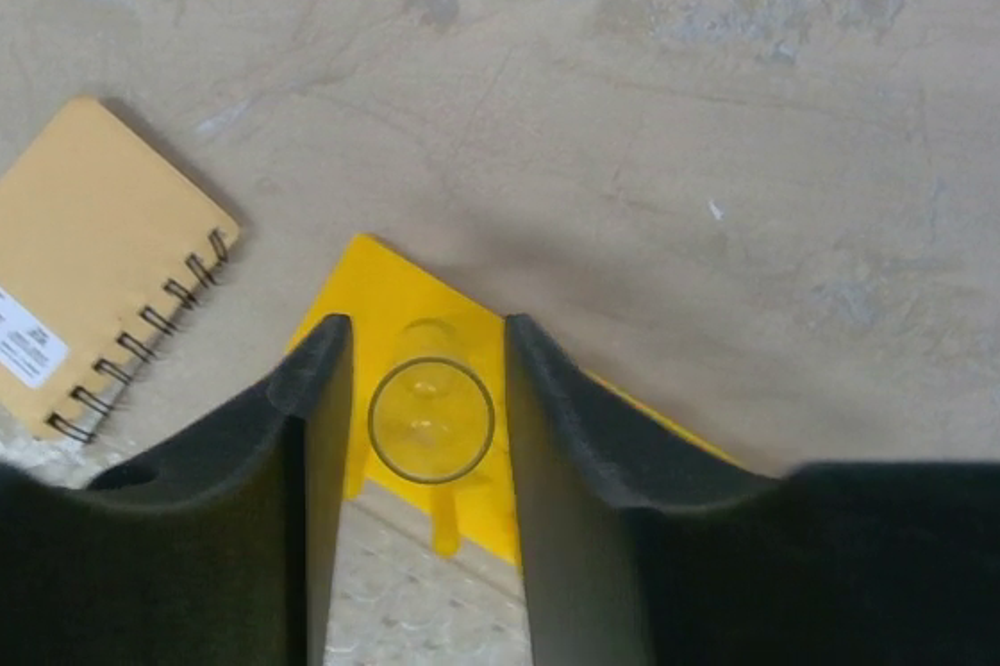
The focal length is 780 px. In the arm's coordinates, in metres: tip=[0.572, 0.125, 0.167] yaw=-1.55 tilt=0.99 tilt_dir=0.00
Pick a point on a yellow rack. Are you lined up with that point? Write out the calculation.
Yellow rack: at (388, 300)
Where the gripper would land if it went straight down: (423, 326)
Gap right in the image ≈ -0.010 m
Gap up in the image ≈ 0.006 m
Image right, in the arm's axes = (cos(yaw), sin(yaw)) = (cos(-1.55), sin(-1.55)) = (0.021, -1.000)
Image up, in the arm's axes = (-sin(yaw), cos(yaw)) = (1.000, 0.021)
Move = gap right * image right + gap up * image up = -0.010 * (0.021, -1.000) + 0.006 * (1.000, 0.021) = (0.006, 0.010) m
New position = tip + move = (0.572, 0.125) + (0.006, 0.010) = (0.578, 0.135) m
Length of the move = sqrt(0.006^2 + 0.010^2) = 0.012 m
Lined up (within 0.02 m)? 0.012 < 0.02, so yes
